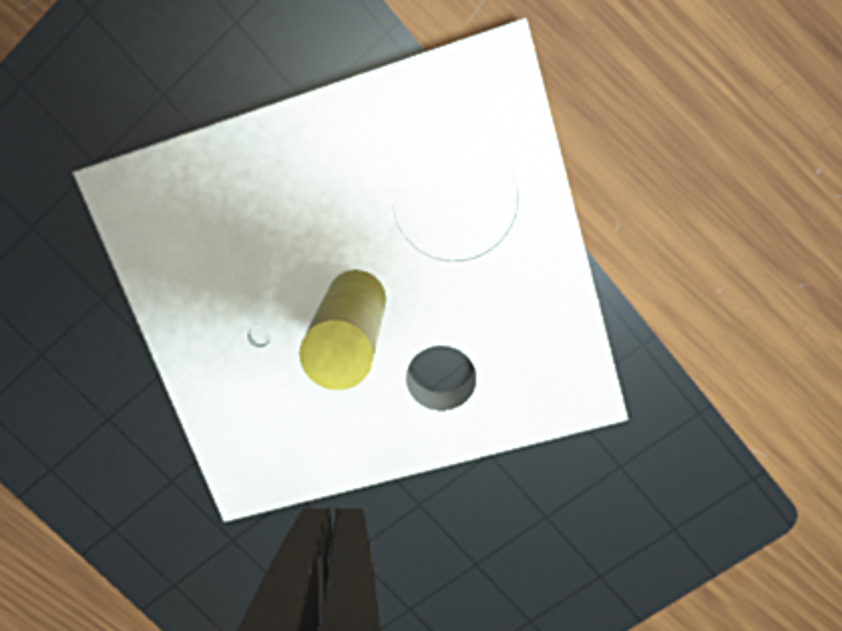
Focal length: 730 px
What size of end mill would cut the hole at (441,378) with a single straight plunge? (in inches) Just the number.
1.1
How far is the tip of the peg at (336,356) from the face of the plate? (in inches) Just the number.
2.4
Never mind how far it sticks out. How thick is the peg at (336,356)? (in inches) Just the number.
0.9
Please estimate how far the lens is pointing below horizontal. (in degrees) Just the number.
72
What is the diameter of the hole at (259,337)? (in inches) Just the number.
0.4
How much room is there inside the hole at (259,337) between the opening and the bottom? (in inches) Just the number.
0.2
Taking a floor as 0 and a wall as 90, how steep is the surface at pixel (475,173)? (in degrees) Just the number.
0
